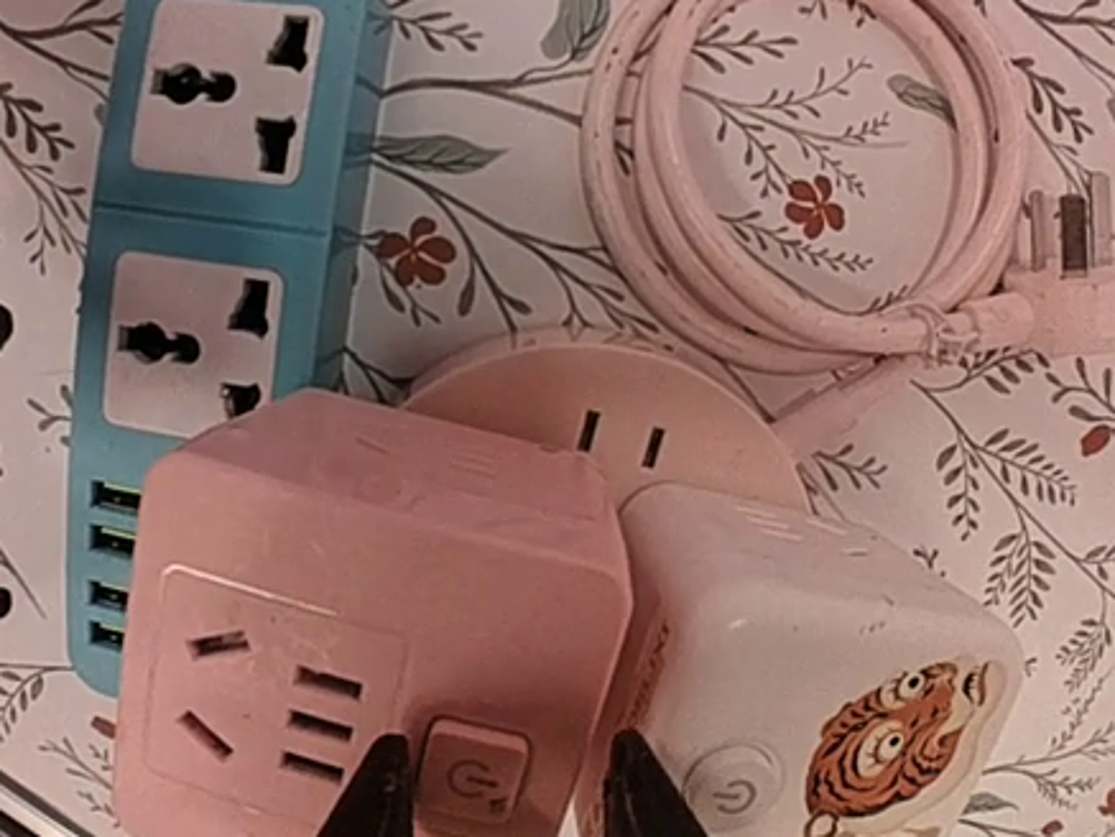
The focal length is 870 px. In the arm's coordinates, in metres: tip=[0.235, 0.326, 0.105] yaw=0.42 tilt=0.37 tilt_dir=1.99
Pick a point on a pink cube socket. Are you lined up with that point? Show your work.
Pink cube socket: pixel (366, 646)
Where the gripper would land: (506, 769)
Offset right in the image ≈ -0.016 m
Offset up in the image ≈ 0.015 m
Image right, in the arm's axes = (cos(yaw), sin(yaw)) = (cos(0.42), sin(0.42)) = (0.913, 0.408)
Image up, in the arm's axes = (-sin(yaw), cos(yaw)) = (-0.408, 0.913)
Move = offset right × image right + offset up × image up = -0.016 × (0.913, 0.408) + 0.015 × (-0.408, 0.913) = (-0.021, 0.007) m
New position = tip + move = (0.235, 0.326) + (-0.021, 0.007) = (0.214, 0.333) m
Distance to move = √((-0.021)² + 0.007²) = 0.022 m
Lined up (within 0.02 m)? 0.022 ≥ 0.02, so no
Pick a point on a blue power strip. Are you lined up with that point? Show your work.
Blue power strip: pixel (213, 225)
Where the gripper would land: (506, 769)
Offset right in the image ≈ -0.052 m
Offset up in the image ≈ 0.067 m
Image right, in the arm's axes = (cos(yaw), sin(yaw)) = (cos(0.42), sin(0.42)) = (0.913, 0.408)
Image up, in the arm's axes = (-sin(yaw), cos(yaw)) = (-0.408, 0.913)
Move = offset right × image right + offset up × image up = -0.052 × (0.913, 0.408) + 0.067 × (-0.408, 0.913) = (-0.075, 0.040) m
New position = tip + move = (0.235, 0.326) + (-0.075, 0.040) = (0.160, 0.366) m
Distance to move = √((-0.075)² + 0.040²) = 0.085 m
Lined up (within 0.02 m)? 0.085 ≥ 0.02, so no
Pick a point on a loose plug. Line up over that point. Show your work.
Loose plug: pixel (1067, 289)
Where the gripper would land: (506, 769)
Offset right in the image ≈ 0.119 m
Offset up in the image ≈ 0.052 m
Image right, in the arm's axes = (cos(yaw), sin(yaw)) = (cos(0.42), sin(0.42)) = (0.913, 0.408)
Image up, in the arm's axes = (-sin(yaw), cos(yaw)) = (-0.408, 0.913)
Move = offset right × image right + offset up × image up = 0.119 × (0.913, 0.408) + 0.052 × (-0.408, 0.913) = (0.087, 0.096) m
New position = tip + move = (0.235, 0.326) + (0.087, 0.096) = (0.322, 0.422) m
Distance to move = √(0.087² + 0.096²) = 0.130 m
Lined up already (within 0.02 m)? 0.130 ≥ 0.02, so no
